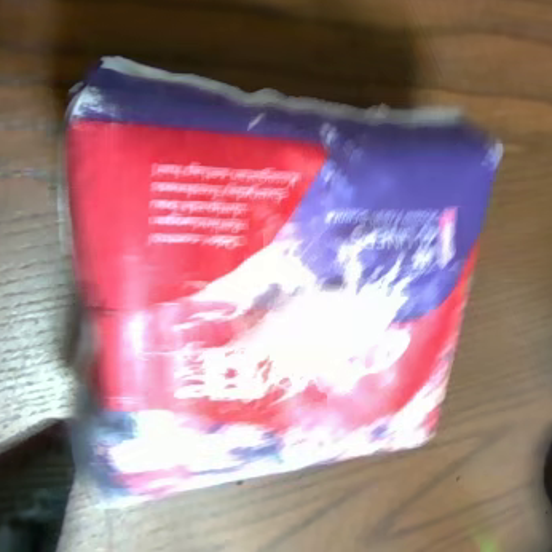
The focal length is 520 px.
How far left/right must the TCP travel to sit in line with the pink-and-purple plastic pack @ [278, 214]? Reply in plain English.

My estimate is 0.7cm left.

Report the depth value at the pink-and-purple plastic pack @ [278, 214]. Reply in plain English.

13.7cm, roughly.

In the end effector frame, what up/down move lines me up with the pink-and-purple plastic pack @ [278, 214]? Reply in plain English.

Around 2.4cm up, I think.

